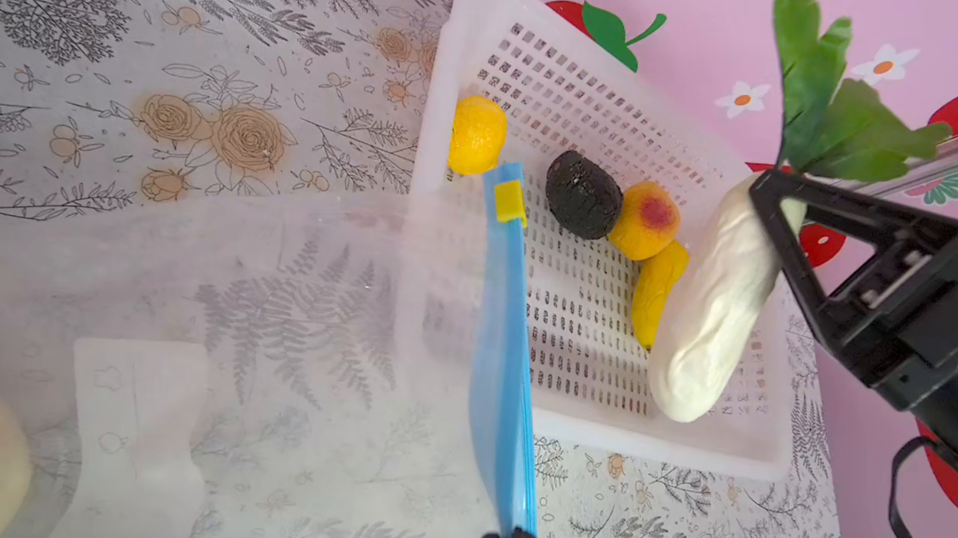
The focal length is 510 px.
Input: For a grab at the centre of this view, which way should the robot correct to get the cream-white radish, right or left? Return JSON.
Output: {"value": "right"}
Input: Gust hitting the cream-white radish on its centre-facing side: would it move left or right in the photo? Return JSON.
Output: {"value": "right"}
